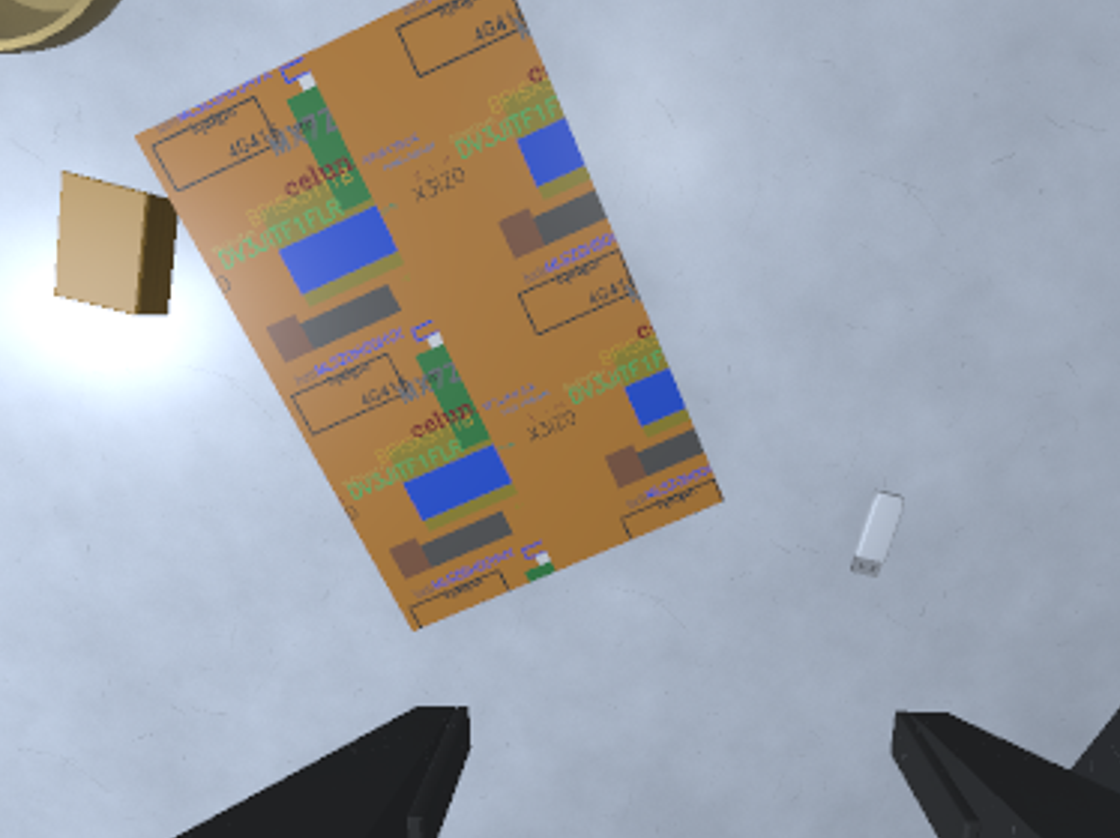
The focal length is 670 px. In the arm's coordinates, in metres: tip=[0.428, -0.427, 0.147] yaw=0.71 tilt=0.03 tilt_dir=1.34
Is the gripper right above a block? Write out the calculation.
Block: at (115, 246)
Where the gripper would land: (643, 487)
Gap right in the picture ≈ -0.221 m
Gap up in the picture ≈ 0.100 m
Picture right, in the arm's axes = (cos(yaw), sin(yaw)) = (cos(0.71), sin(0.71)) = (0.758, 0.652)
Picture up, in the arm's axes = (-sin(yaw), cos(yaw)) = (-0.652, 0.758)
Move = gap right * picture right + gap up * picture up = -0.221 * (0.758, 0.652) + 0.100 * (-0.652, 0.758) = (-0.233, -0.068) m
Target = tip + move = (0.428, -0.427) + (-0.233, -0.068) = (0.195, -0.495) m
Distance to move = sqrt((-0.233)^2 + (-0.068)^2) = 0.243 m
Lined up (within 0.02 m)? 0.243 >= 0.02, so no
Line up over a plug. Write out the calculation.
Plug: at (875, 534)
Where the gripper would land: (643, 487)
Gap right in the picture ≈ 0.118 m
Gap up in the picture ≈ -0.029 m
Picture right, in the arm's axes = (cos(yaw), sin(yaw)) = (cos(0.71), sin(0.71)) = (0.758, 0.652)
Picture up, in the arm's axes = (-sin(yaw), cos(yaw)) = (-0.652, 0.758)
Move = gap right * picture right + gap up * picture up = 0.118 * (0.758, 0.652) + (-0.029) * (-0.652, 0.758) = (0.108, 0.055) m
Target = tip + move = (0.428, -0.427) + (0.108, 0.055) = (0.536, -0.372) m
Distance to move = sqrt(0.108^2 + 0.055^2) = 0.121 m
Lined up already (within 0.02 m)? 0.121 >= 0.02, so no
